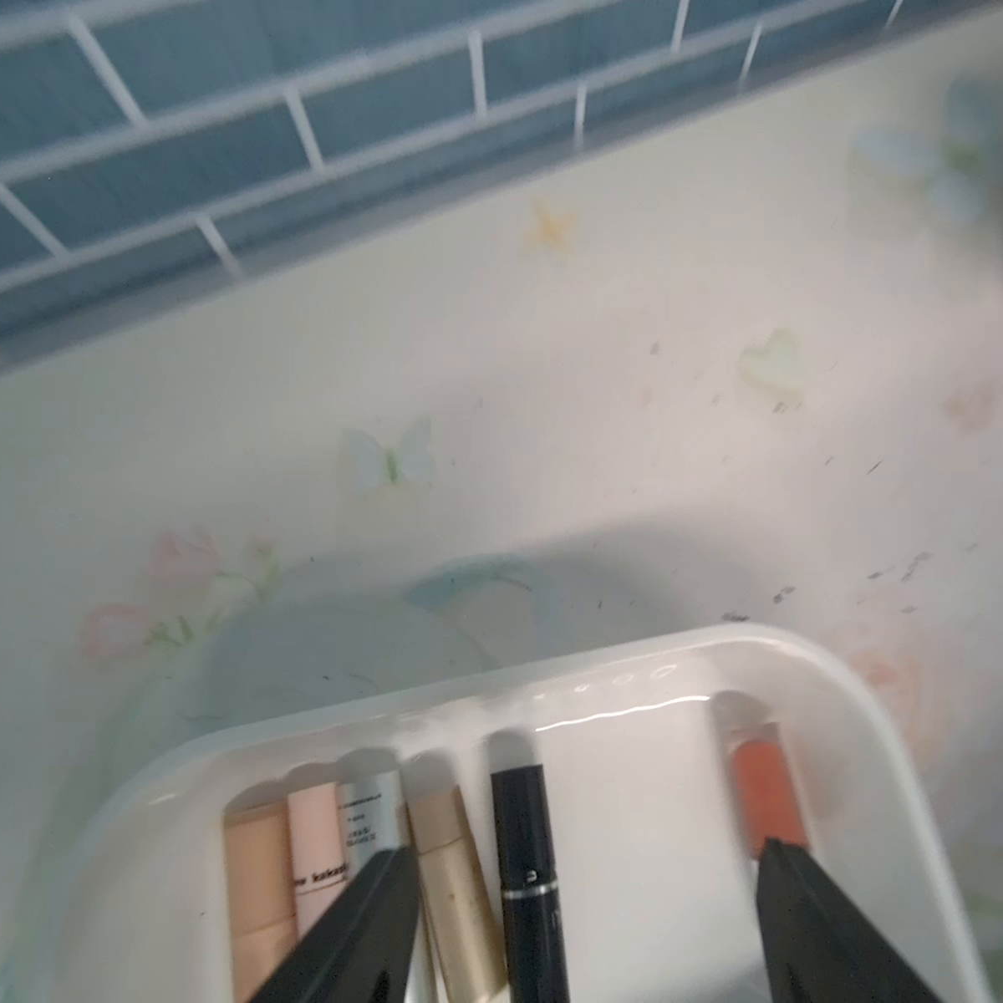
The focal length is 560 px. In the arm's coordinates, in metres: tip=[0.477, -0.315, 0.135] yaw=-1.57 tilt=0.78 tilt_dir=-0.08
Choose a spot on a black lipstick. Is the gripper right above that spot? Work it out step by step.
Black lipstick: pixel (526, 860)
Going straight down, the gripper lands at: (560, 785)
Error right in the image ≈ -0.012 m
Error up in the image ≈ -0.021 m
Image right, in the arm's axes = (cos(yaw), sin(yaw)) = (cos(-1.57), sin(-1.57)) = (0.001, -1.000)
Image up, in the arm's axes = (-sin(yaw), cos(yaw)) = (1.000, 0.001)
Move = error right * image right + error up * image up = -0.012 * (0.001, -1.000) + (-0.021) * (1.000, 0.001) = (-0.021, 0.012) m
New position = tip + move = (0.477, -0.315) + (-0.021, 0.012) = (0.456, -0.303) m
Distance to move = sqrt((-0.021)^2 + 0.012^2) = 0.024 m
Lined up (within 0.02 m)? 0.024 >= 0.02, so no
